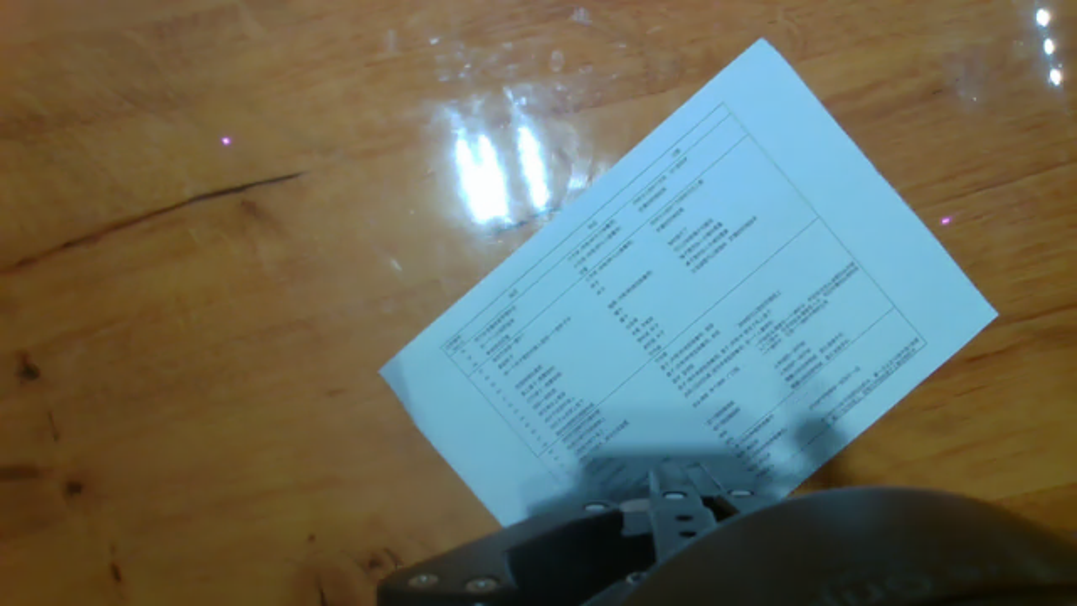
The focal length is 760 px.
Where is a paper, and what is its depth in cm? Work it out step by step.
Position in the image: (737, 300)
Endpoints: (491, 510), (879, 177)
Span in the image = sqrt((879 - 491)^2 + (510 - 177)^2) = 511 px
True span ≈ 29.8 cm
Depth = focal length * true span / span in the image = 760 * 29.8 / 511 = 44.3 cm
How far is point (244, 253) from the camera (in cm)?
44.3
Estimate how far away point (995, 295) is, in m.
0.445
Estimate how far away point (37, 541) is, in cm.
44.8
